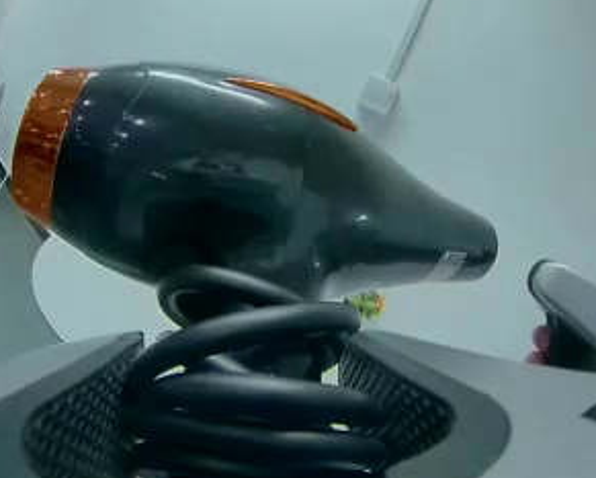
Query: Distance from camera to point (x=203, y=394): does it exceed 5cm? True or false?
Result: True.
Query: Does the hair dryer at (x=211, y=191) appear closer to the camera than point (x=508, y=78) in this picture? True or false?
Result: True.
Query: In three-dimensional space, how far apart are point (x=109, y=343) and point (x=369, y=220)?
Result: ~10.0cm
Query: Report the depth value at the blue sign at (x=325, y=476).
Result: This photo doesn't show any blue sign.
